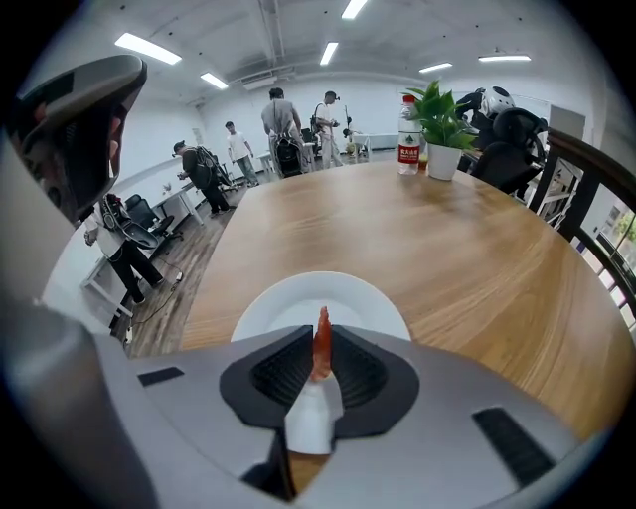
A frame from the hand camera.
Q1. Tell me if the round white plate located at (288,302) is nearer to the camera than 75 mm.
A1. no

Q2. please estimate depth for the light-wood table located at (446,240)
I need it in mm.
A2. 179 mm

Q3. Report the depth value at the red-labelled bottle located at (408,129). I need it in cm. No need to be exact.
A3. 29 cm

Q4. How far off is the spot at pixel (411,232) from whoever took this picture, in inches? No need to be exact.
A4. 8 in

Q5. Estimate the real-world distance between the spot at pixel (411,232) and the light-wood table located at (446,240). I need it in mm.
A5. 53 mm

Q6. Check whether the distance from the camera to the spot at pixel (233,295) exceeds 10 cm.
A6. yes

